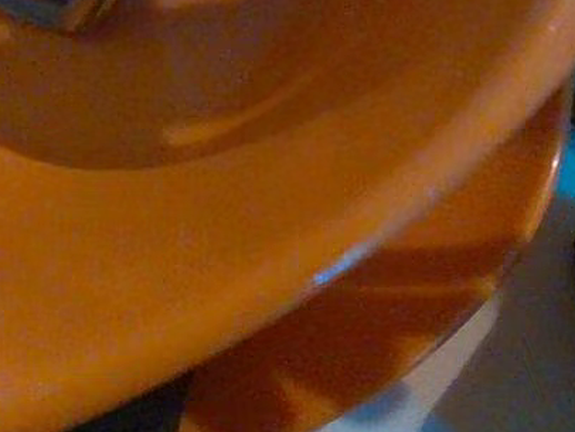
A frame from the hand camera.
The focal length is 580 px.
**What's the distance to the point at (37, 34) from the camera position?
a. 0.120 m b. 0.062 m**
a

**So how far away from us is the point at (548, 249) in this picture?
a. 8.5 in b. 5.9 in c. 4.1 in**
c

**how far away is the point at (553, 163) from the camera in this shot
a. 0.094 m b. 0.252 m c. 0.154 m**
a

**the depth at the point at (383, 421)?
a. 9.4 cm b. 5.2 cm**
a

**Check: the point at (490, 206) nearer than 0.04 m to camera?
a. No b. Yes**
a

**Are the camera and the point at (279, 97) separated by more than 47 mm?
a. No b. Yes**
b

